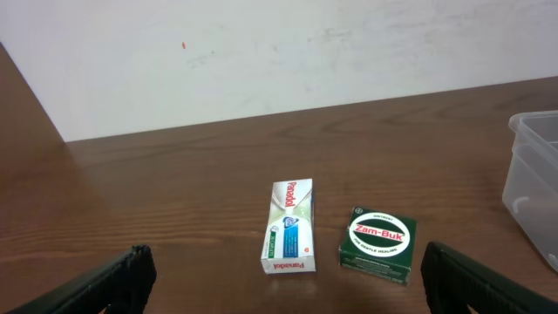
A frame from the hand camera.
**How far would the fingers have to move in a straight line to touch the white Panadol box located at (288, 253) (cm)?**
18.2 cm, roughly.

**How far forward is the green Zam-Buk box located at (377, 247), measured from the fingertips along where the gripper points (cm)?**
Looks like 12.7 cm.

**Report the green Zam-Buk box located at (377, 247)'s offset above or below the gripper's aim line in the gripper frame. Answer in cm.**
Move 11.6 cm down.

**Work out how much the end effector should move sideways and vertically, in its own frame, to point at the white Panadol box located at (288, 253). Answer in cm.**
Move the gripper 0.8 cm right and 12.7 cm down.

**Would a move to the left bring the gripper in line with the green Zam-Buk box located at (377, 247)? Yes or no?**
no

